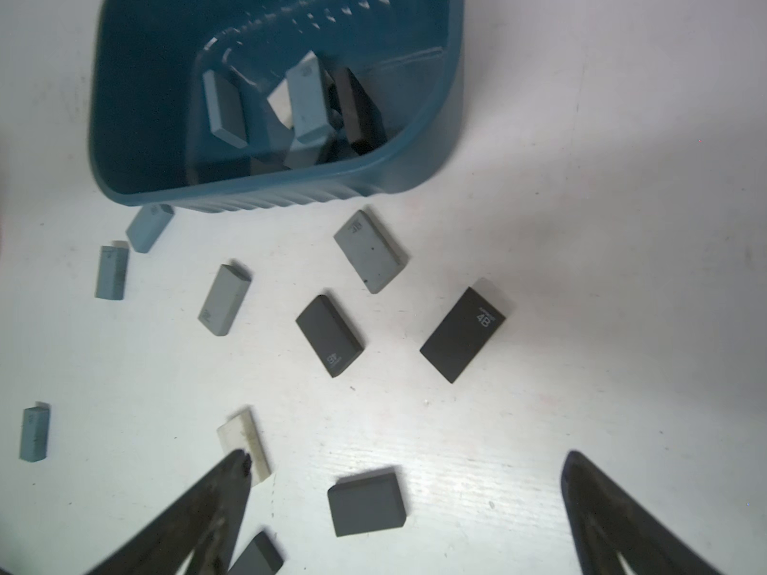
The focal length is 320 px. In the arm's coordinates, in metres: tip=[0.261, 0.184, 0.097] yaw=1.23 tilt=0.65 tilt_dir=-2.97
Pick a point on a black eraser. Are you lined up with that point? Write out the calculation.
Black eraser: at (367, 502)
Where the gripper would land if lowered vertically: (459, 397)
Error right in the image ≈ -0.054 m
Error up in the image ≈ -0.060 m
Image right, in the arm's axes = (cos(yaw), sin(yaw)) = (cos(1.23), sin(1.23)) = (0.334, 0.942)
Image up, in the arm's axes = (-sin(yaw), cos(yaw)) = (-0.942, 0.334)
Move = error right * image right + error up * image up = -0.054 * (0.334, 0.942) + (-0.060) * (-0.942, 0.334) = (0.038, -0.071) m
Goal = tip + move = (0.261, 0.184) + (0.038, -0.071) = (0.299, 0.113) m
Distance to move = sqrt(0.038^2 + (-0.071)^2) = 0.081 m
Lined up (within 0.02 m)? 0.081 >= 0.02, so no
